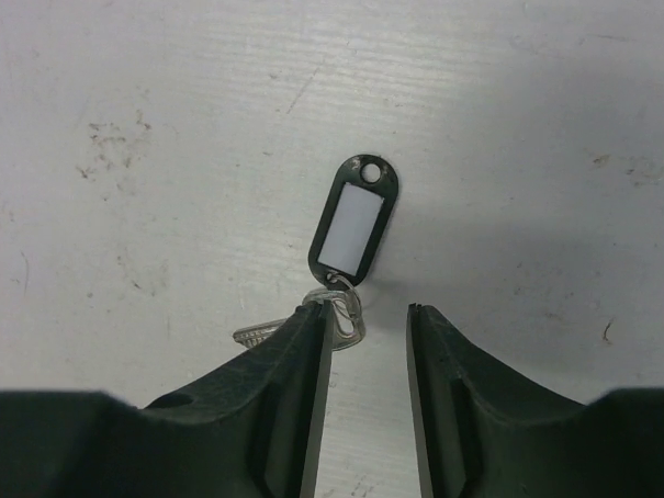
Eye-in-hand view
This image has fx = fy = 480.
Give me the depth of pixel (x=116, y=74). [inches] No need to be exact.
7 in.
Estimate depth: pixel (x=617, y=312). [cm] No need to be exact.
15 cm.
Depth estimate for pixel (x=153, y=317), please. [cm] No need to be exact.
20 cm.
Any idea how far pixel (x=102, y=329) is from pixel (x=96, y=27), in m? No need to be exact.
0.12 m.
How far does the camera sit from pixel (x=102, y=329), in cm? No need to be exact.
21 cm.
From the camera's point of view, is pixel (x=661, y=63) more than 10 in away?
No.
